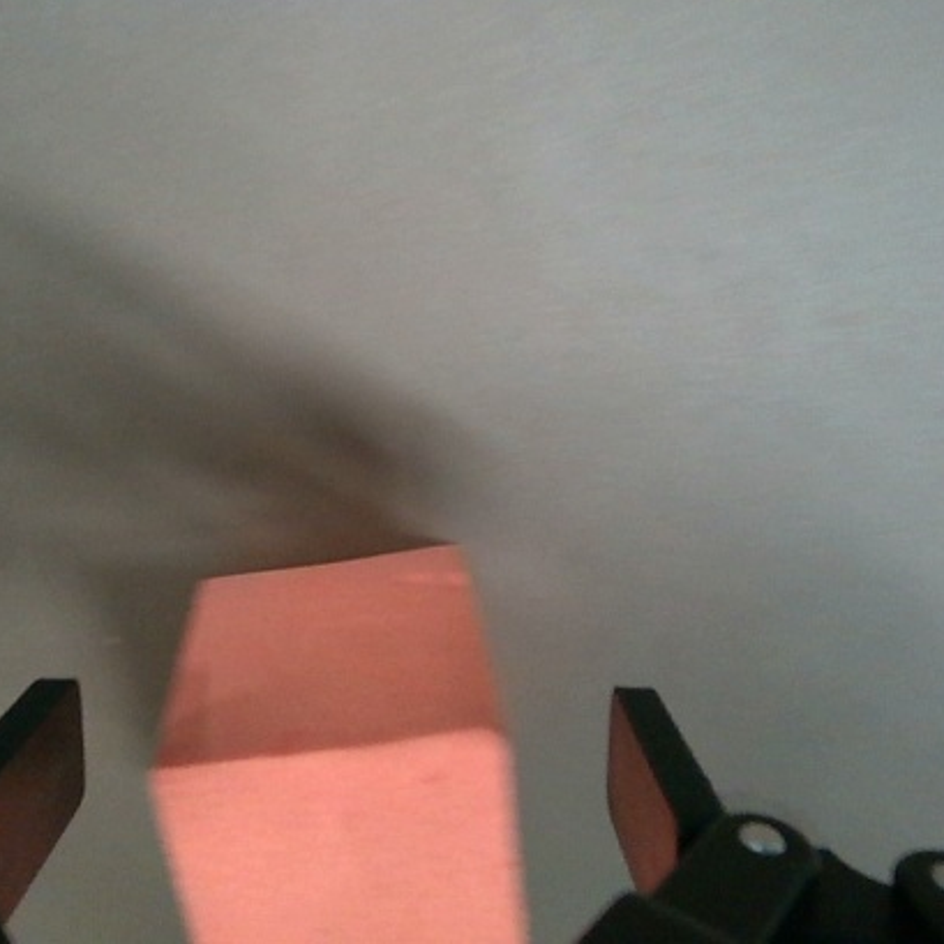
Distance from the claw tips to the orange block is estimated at 0.029 meters.
